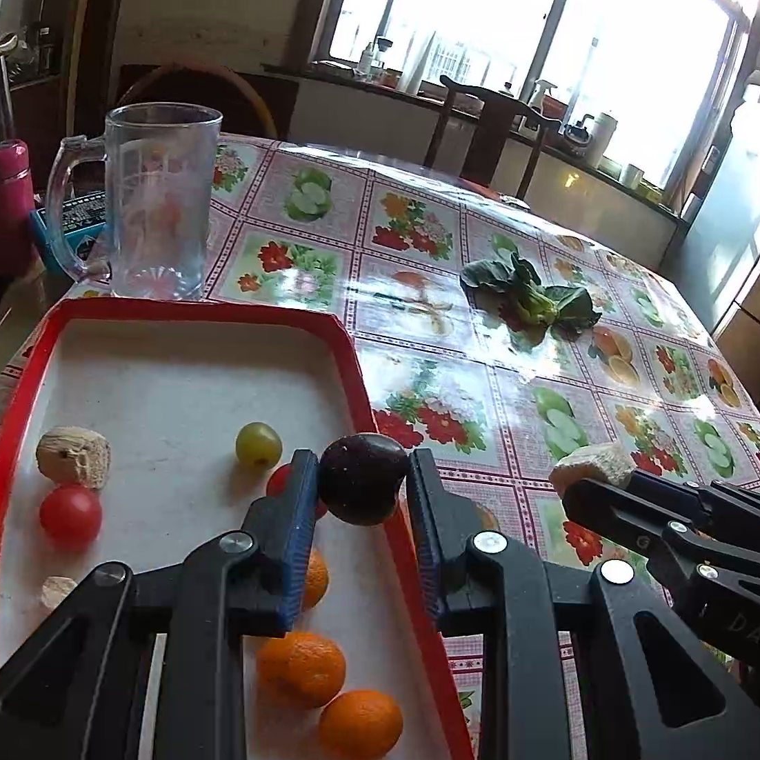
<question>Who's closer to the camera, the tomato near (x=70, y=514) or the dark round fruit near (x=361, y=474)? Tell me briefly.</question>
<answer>Should be the dark round fruit.</answer>
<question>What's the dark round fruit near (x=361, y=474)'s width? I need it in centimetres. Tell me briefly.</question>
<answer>2.4 cm, roughly.</answer>
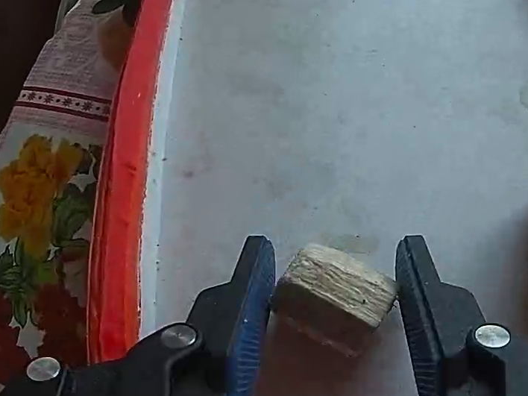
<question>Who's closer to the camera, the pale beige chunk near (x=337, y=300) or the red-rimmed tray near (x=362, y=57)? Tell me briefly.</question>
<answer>Should be the pale beige chunk.</answer>
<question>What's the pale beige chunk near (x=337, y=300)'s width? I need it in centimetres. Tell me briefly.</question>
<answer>2.6 cm, roughly.</answer>
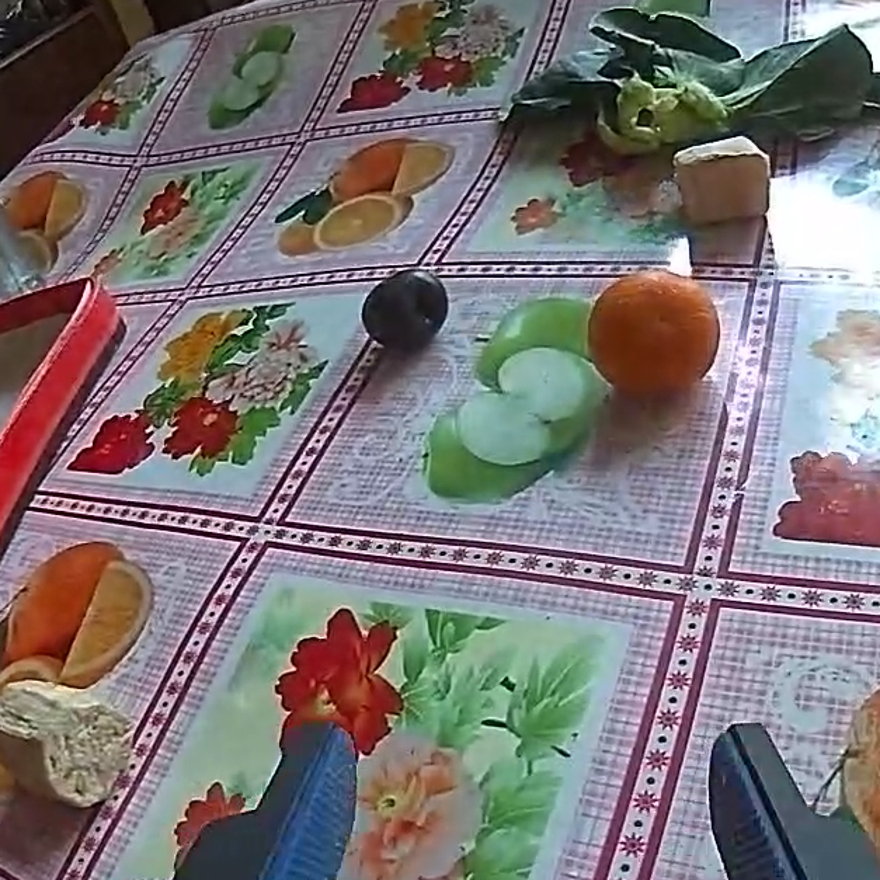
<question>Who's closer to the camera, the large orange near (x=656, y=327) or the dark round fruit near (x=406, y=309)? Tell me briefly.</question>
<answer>Should be the large orange.</answer>
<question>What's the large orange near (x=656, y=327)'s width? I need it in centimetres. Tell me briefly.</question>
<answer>3.5 cm, roughly.</answer>
